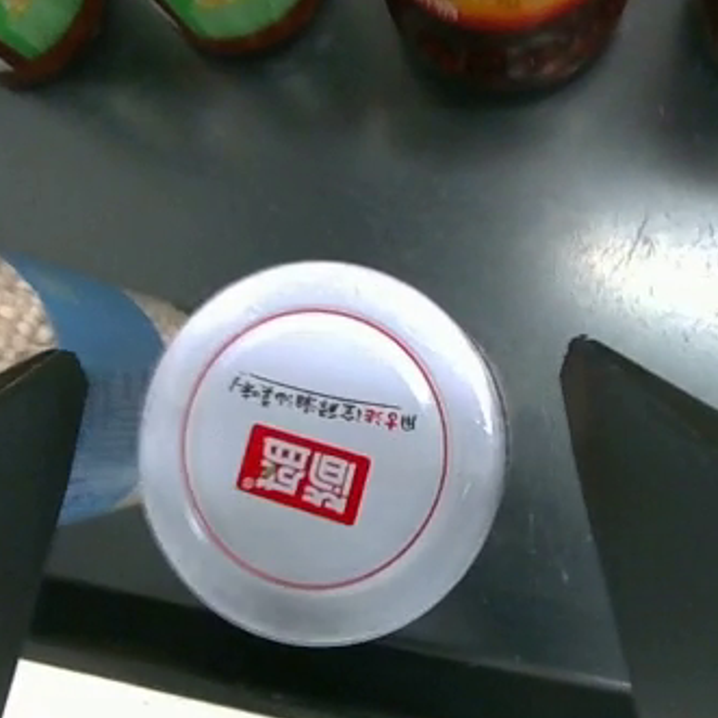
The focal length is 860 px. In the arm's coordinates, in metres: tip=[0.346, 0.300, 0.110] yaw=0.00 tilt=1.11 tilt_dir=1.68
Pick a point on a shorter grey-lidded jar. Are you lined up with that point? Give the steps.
Shorter grey-lidded jar: pixel (324, 458)
Going straight down, the gripper lands at: (319, 365)
Error right in the image ≈ 0.003 m
Error up in the image ≈ -0.015 m
Image right, in the arm's axes = (cos(yaw), sin(yaw)) = (cos(0.00), sin(0.00)) = (1.000, 0.000)
Image up, in the arm's axes = (-sin(yaw), cos(yaw)) = (0.000, 1.000)
Move = error right · image right + error up · image up = 0.003 · (1.000, 0.000) + (-0.015) · (0.000, 1.000) = (0.003, -0.015) m
Target = tip + move = (0.346, 0.300) + (0.003, -0.015) = (0.349, 0.285) m
Length of the move = √(0.003² + (-0.015)²) = 0.015 m
Lined up (within 0.02 m)? 0.015 < 0.02, so yes
